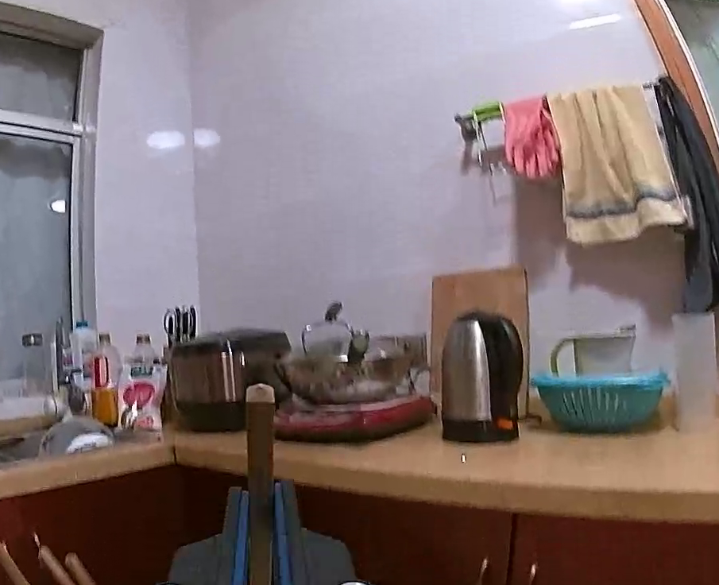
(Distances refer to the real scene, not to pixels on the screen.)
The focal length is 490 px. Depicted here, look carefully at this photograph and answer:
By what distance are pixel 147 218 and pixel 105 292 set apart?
13.25 inches

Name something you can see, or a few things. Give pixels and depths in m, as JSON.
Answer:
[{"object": "wooden kitchen counter", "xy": [535, 472], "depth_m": 0.610}]

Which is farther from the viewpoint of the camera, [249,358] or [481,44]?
[481,44]

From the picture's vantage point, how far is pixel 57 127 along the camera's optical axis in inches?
58.09

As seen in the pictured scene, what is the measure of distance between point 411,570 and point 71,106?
196.5cm

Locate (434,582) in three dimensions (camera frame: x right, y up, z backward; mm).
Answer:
(129, -414, -624)

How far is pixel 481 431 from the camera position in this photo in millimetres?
811

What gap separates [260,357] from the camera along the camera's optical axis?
3.763 ft

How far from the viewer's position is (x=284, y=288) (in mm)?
1565

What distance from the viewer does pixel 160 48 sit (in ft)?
5.934

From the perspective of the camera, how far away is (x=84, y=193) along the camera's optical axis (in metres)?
1.515

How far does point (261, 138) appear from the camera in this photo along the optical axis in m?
1.667

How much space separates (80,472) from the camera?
0.755 metres

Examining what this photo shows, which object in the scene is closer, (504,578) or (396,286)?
(504,578)

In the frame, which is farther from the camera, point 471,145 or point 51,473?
point 471,145

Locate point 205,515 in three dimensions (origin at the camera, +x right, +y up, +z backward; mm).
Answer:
(-311, -459, -900)

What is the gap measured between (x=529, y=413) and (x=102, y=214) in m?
1.446

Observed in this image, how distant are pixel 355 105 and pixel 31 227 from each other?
1176 mm
